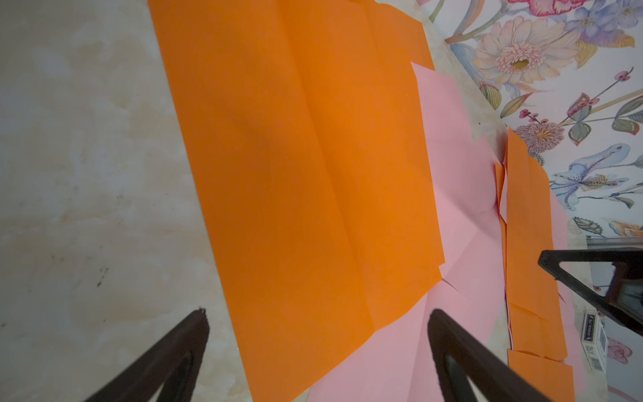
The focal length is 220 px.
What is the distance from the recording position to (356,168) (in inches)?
8.49

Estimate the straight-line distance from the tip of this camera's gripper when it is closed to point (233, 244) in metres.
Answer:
0.08

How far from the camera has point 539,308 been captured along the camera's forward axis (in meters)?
0.37

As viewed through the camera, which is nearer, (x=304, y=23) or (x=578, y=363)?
(x=304, y=23)

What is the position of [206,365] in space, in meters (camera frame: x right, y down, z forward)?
(-0.065, 0.092, 0.131)

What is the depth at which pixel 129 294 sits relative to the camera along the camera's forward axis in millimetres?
119

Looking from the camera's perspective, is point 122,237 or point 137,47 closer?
point 122,237

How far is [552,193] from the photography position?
0.56 meters

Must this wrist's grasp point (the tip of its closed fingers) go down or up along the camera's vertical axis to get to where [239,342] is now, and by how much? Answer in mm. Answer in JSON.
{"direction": "down", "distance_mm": 36}

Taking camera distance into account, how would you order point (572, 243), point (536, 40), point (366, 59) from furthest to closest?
1. point (572, 243)
2. point (536, 40)
3. point (366, 59)

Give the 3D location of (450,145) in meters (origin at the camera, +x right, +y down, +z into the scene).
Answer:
(0.190, -0.069, 0.323)

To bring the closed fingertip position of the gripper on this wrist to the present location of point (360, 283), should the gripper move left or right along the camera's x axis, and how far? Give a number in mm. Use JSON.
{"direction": "right", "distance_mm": 36}

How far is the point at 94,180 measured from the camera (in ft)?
0.40

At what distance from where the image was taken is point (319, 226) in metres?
0.19

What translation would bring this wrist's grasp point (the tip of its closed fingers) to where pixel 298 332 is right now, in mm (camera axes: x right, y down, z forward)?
(-14, 41, 66)

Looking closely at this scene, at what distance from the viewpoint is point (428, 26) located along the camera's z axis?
1.211 ft

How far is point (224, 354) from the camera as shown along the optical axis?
0.14m

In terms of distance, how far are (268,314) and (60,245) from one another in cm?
11.4

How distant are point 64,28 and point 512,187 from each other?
0.56 metres

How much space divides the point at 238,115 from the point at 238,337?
14.3 cm

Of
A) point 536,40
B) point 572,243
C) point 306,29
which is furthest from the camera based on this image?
point 572,243

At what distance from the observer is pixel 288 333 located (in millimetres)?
158

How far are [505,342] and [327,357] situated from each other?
29.2 centimetres

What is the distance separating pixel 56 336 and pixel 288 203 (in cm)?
13.3

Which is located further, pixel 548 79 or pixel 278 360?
pixel 548 79

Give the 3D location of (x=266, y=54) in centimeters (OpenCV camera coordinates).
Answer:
(-4.4, -11.2, 19.0)

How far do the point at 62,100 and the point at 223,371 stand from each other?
168mm
